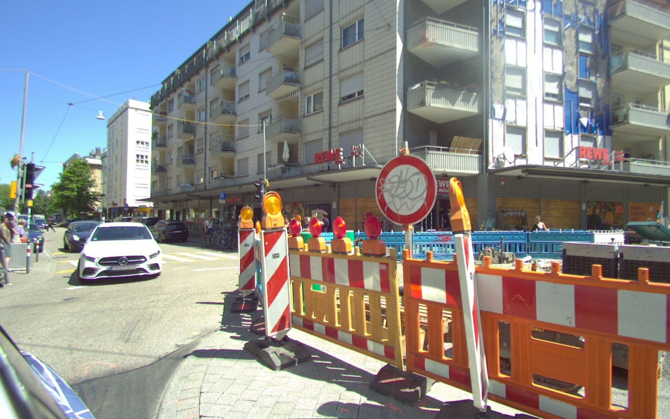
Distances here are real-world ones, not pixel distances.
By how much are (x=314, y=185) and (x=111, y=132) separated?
171ft

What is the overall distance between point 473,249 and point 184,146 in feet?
97.2

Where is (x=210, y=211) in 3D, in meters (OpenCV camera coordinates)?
(-10.30, 0.28, 29.99)

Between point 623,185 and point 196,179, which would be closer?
point 623,185

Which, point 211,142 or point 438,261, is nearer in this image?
point 438,261

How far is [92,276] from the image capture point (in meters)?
8.34

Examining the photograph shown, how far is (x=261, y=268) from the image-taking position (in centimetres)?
1175

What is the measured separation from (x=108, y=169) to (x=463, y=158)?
191 feet

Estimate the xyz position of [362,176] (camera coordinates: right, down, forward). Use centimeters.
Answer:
(145, -141, 1565)

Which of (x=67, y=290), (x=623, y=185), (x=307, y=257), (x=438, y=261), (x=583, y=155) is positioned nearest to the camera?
(x=67, y=290)

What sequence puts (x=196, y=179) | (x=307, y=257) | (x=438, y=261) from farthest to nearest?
(x=196, y=179) > (x=438, y=261) > (x=307, y=257)

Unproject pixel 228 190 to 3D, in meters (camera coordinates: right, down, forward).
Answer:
(-6.91, -1.15, 23.61)

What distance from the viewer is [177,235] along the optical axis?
944 inches

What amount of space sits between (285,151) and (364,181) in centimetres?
555

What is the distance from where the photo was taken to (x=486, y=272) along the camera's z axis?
424 inches

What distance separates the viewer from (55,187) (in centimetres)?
7001

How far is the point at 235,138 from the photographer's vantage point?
2599cm

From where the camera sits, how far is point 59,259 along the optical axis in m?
15.3

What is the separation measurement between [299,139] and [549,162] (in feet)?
42.5

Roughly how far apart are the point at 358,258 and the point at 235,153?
69.7 feet

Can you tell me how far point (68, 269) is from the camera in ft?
38.4

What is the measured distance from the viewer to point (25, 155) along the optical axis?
45.7ft

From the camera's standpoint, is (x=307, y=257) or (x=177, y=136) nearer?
(x=307, y=257)
